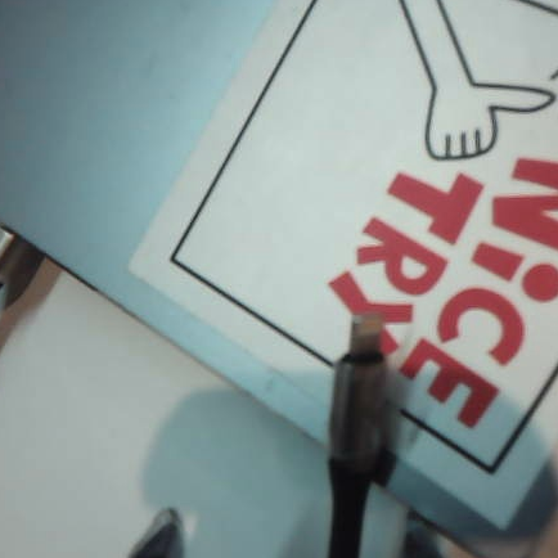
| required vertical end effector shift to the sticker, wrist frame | Up: 42 mm. |
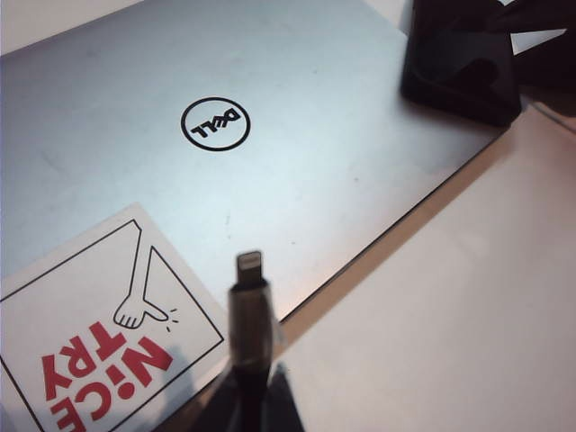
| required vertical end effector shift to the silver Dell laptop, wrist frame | Up: 5 mm. |
